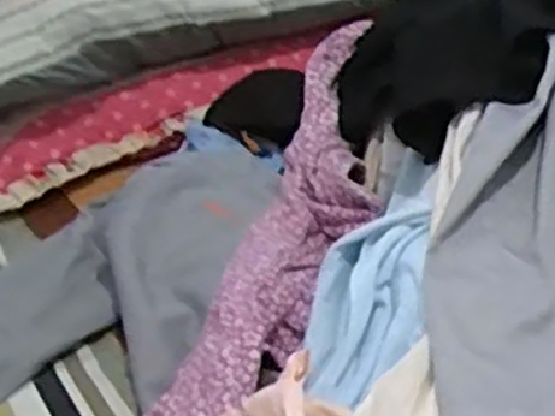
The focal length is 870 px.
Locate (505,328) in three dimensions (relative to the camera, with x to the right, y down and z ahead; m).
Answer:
(0.143, 0.076, 0.534)

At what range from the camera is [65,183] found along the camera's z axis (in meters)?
0.997

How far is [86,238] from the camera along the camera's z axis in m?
0.890

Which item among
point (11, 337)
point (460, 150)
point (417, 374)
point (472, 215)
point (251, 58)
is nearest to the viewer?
point (417, 374)

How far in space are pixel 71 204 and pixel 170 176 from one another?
254mm

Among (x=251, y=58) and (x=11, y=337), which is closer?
(x=11, y=337)

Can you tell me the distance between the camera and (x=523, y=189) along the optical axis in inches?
23.85

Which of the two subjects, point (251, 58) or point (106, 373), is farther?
point (251, 58)

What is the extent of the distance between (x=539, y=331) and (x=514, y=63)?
22.1 cm

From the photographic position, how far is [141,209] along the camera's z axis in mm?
760

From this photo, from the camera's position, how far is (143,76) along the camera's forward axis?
1.041 metres

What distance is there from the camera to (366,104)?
0.791 meters

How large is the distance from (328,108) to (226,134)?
0.236m

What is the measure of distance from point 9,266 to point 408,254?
477mm

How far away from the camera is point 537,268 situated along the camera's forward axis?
567 mm

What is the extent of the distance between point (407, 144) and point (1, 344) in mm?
412

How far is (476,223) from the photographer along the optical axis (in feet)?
1.931

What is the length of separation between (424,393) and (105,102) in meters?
0.637

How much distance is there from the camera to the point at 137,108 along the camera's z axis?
1059 millimetres

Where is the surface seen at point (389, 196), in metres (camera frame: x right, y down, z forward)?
(0.096, -0.010, 0.742)

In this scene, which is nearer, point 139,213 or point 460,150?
point 460,150

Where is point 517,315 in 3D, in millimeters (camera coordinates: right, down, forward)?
(152, 69, 540)

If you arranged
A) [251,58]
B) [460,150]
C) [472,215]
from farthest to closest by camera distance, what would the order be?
[251,58] > [460,150] > [472,215]
